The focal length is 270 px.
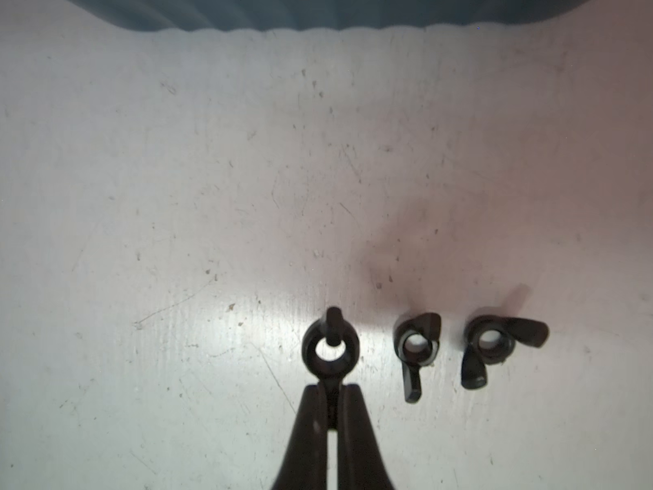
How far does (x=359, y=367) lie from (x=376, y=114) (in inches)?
4.50

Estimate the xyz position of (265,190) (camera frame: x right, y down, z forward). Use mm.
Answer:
(-29, -24, 132)

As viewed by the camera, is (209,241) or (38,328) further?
(38,328)

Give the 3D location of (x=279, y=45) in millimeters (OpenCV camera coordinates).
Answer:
(-20, -81, 120)

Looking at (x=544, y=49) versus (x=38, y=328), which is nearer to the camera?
(x=544, y=49)

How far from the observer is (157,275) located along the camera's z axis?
0.488ft

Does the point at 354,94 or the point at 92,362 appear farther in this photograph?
the point at 92,362

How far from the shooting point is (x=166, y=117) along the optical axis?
0.438 ft

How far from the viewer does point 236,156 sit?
5.19 inches

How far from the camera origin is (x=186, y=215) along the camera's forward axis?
14.1 cm

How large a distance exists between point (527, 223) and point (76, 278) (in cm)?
23.1

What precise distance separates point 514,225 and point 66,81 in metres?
0.221

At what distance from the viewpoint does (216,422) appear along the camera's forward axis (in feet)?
0.523

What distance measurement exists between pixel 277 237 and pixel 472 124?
0.325 feet

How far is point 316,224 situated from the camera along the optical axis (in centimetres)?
13.1

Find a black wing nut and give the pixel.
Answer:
[331, 350]

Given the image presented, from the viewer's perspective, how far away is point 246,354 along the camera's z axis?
14.9cm

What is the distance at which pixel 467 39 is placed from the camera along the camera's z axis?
10.9 centimetres
